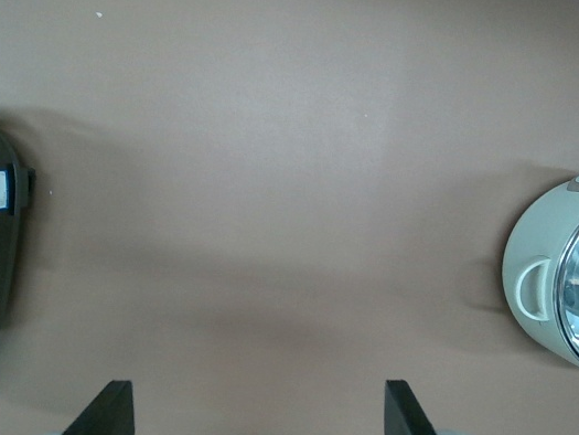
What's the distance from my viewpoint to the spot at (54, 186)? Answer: 0.582 m
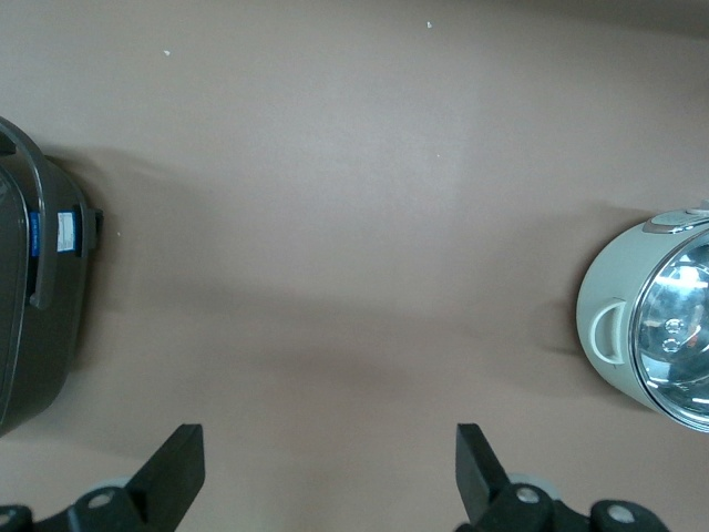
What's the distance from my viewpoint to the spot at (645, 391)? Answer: 0.469 m
